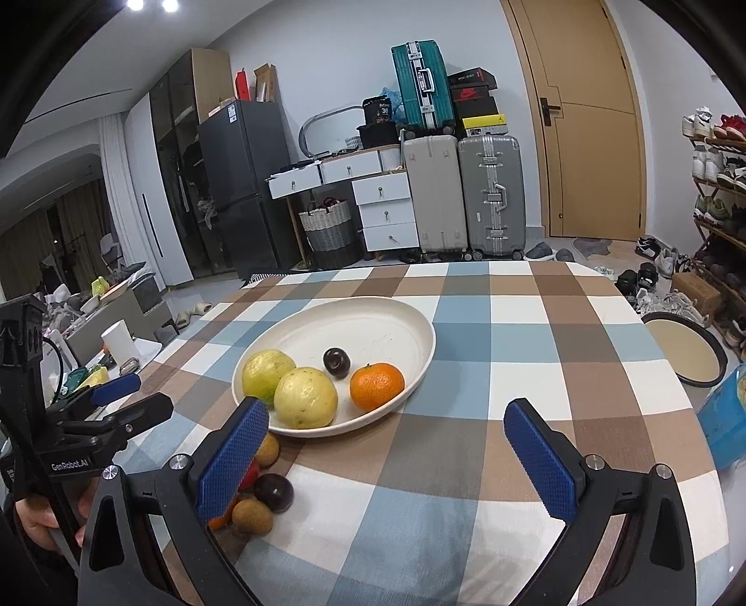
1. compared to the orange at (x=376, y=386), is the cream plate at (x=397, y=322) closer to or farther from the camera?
farther
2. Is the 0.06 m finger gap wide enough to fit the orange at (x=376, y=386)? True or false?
true
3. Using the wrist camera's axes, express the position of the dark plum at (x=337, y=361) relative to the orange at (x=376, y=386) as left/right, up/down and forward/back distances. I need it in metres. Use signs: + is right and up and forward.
-0.037, 0.008, 0.057
